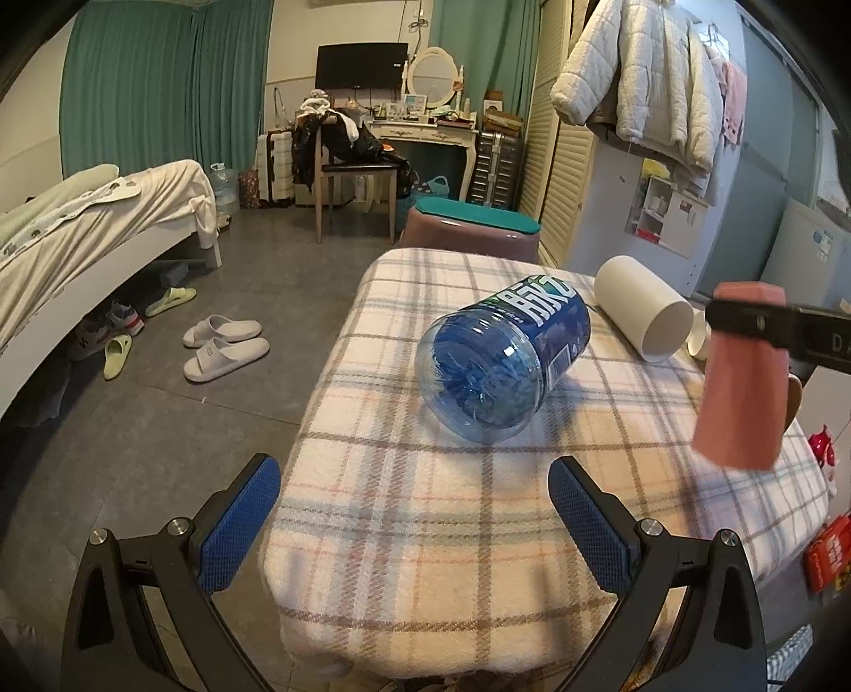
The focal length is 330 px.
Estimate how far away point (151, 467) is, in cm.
60.9
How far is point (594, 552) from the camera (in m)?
0.07
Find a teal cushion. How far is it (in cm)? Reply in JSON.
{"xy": [456, 209], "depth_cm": 72.5}
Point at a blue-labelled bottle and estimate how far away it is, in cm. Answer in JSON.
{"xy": [489, 361], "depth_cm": 14.7}
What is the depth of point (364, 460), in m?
0.16
